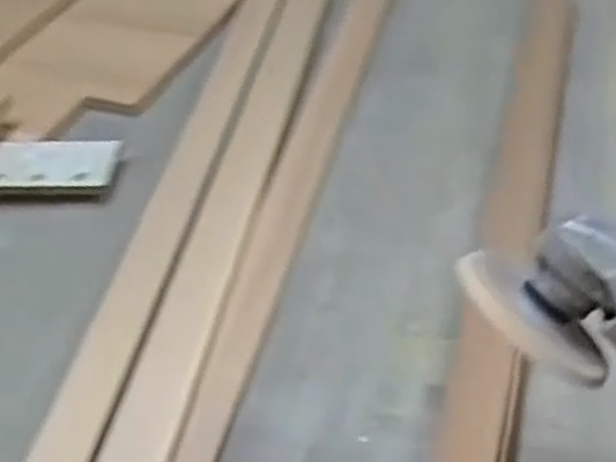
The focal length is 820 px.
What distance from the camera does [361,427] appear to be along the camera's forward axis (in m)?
0.646

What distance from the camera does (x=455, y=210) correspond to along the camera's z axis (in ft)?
2.925

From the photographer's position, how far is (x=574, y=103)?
912mm

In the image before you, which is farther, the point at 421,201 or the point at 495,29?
the point at 495,29

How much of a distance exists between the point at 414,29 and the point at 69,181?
1.452 feet

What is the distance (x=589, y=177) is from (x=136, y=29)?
0.632 metres

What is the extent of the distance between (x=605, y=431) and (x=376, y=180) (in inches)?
13.81

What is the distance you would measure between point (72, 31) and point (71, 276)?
16.89 inches

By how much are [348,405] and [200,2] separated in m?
0.712

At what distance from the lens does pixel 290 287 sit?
2.425ft

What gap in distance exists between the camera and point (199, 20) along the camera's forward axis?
3.812 ft

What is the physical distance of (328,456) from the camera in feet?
2.069

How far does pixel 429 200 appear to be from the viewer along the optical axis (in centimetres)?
88.1

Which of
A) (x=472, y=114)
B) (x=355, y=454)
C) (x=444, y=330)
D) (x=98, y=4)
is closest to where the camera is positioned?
(x=355, y=454)

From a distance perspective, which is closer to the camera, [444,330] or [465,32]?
[444,330]

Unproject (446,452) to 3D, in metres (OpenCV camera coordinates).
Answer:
(0.106, 0.170, 0.632)

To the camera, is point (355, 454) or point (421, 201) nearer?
point (355, 454)

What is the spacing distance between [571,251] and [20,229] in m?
0.598

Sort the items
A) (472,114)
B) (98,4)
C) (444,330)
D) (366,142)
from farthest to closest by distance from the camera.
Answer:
(98,4) > (472,114) > (366,142) > (444,330)

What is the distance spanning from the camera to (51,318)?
0.822 meters

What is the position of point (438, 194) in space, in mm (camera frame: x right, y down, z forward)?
(141, -39, 887)

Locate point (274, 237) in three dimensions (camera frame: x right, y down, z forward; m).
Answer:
(-0.032, 0.006, 0.781)

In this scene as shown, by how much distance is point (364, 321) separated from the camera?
0.733 m
